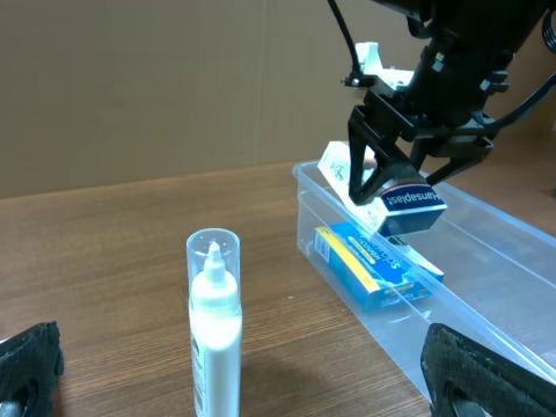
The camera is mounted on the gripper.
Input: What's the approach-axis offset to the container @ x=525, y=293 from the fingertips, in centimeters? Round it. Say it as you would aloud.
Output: twenty-two centimetres
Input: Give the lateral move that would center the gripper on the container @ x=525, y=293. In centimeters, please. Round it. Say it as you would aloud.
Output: right twenty-seven centimetres
